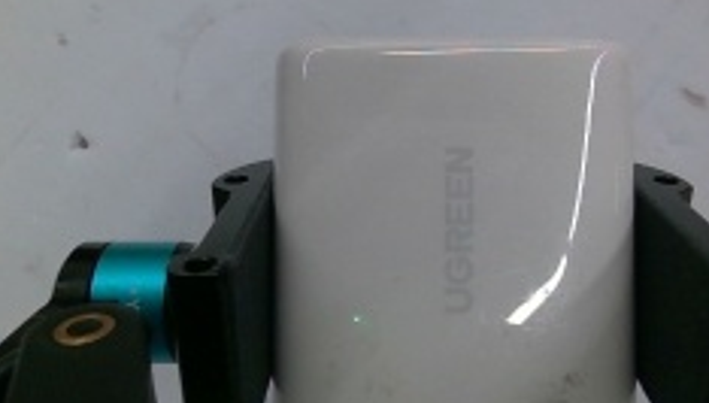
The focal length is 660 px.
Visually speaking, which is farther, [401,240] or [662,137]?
[662,137]

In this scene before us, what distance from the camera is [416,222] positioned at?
0.300ft

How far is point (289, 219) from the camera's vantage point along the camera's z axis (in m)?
0.094

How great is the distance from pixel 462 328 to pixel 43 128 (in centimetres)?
15.0

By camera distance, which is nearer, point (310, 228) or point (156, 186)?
point (310, 228)

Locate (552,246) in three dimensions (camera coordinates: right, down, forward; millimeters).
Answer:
(28, 6, 90)

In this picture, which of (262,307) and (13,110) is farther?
(13,110)

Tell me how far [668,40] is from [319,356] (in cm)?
15.1

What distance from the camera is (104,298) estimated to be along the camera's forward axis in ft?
0.287

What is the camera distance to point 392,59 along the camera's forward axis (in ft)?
0.304

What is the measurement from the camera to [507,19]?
0.190m

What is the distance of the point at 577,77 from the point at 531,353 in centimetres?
3.9

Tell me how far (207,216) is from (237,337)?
0.358 feet

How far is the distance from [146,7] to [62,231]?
2.75 inches

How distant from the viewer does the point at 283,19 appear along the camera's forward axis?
0.638 ft

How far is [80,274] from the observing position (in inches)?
3.53

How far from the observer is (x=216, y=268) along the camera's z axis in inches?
2.98

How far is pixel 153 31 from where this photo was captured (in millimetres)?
196

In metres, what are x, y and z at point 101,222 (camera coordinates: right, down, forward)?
(-0.070, 0.006, 0.185)

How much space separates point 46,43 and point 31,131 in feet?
0.089

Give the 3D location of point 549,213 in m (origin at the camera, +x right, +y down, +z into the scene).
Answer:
(0.027, 0.002, 0.091)
